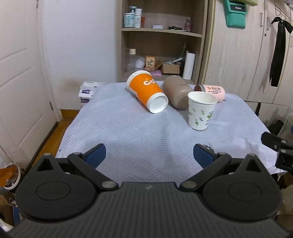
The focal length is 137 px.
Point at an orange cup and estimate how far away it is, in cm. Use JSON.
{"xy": [146, 90], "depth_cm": 36.6}
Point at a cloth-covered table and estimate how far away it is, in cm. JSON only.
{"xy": [137, 137], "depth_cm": 29.7}
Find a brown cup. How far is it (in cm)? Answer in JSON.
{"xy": [177, 91], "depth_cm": 36.6}
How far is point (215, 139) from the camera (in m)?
0.297
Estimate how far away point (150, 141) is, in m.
0.290
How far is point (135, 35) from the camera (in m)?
0.885
